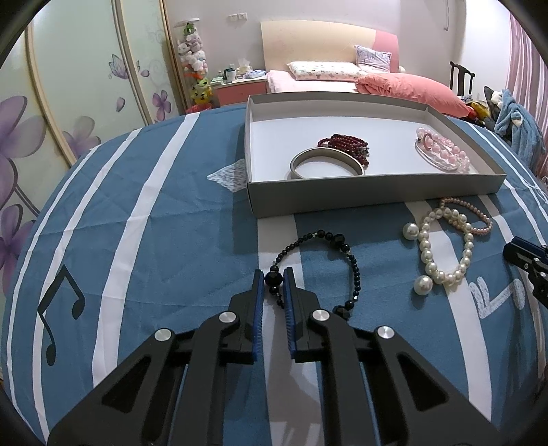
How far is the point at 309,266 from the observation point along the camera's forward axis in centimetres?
13.4

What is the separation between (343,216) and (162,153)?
0.242 meters

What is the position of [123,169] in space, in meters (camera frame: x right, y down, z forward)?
(-0.215, -0.077, 0.240)

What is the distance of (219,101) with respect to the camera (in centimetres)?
174.8

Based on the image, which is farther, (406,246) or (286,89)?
(286,89)

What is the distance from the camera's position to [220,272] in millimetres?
136

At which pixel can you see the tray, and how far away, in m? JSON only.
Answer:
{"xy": [343, 196], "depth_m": 0.148}

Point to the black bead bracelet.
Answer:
[355, 271]

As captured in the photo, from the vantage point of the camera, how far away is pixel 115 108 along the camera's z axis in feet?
2.736

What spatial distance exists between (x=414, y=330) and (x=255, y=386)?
101mm

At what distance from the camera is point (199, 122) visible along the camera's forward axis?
30.3 centimetres

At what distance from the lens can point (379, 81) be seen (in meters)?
0.963

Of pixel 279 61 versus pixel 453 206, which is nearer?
pixel 453 206

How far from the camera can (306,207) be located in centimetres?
15.5

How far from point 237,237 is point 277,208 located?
3.6 centimetres

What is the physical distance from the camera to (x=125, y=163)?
0.822ft

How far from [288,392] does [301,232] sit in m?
0.107

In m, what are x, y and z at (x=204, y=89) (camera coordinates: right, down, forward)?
(-0.661, -1.271, 1.657)

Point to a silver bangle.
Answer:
(327,163)

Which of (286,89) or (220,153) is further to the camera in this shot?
(286,89)
